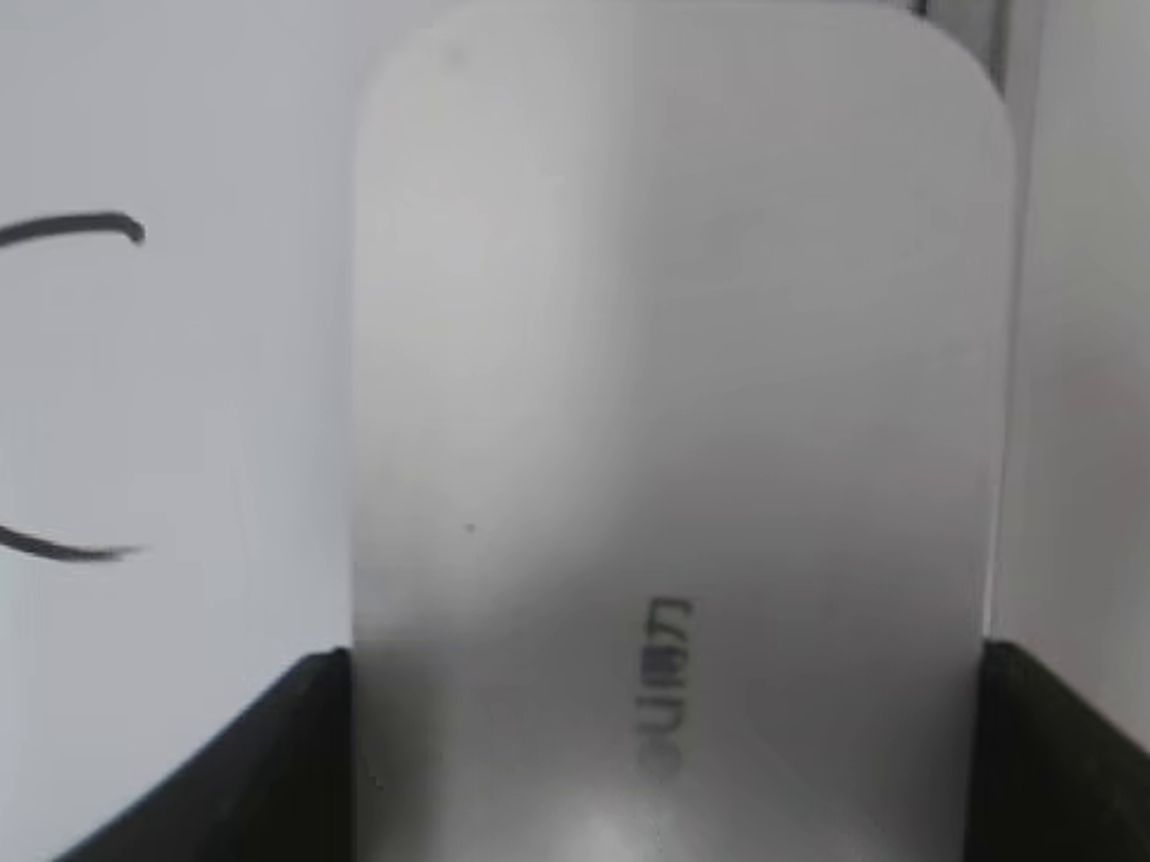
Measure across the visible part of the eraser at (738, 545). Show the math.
Actual size ≈ 5.8 cm
Edges: (355, 545), (989, 545)
Size in pixels = 989 - 355 = 634 px
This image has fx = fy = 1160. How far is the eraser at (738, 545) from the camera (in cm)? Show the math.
Distance from the camera = focal length × actual size / size in pixels = 1160 × 5.8 / 634 = 10.6 cm
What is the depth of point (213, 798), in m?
0.087
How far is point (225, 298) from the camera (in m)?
0.183
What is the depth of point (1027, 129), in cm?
18.0
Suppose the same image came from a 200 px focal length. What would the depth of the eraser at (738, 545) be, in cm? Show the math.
Distance from the camera = focal length × actual size / size in pixels = 200 × 5.8 / 634 = 1.8 cm
